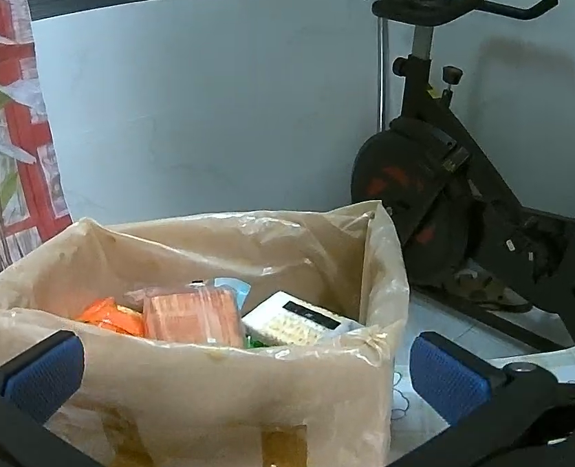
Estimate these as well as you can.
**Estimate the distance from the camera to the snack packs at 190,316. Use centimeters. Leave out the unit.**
40.5

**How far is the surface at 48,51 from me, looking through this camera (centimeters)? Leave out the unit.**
108.2

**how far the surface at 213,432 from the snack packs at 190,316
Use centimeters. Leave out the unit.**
12.5

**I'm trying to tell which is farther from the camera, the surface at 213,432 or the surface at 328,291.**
surface at 328,291

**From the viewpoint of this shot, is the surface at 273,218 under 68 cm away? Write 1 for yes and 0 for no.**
1

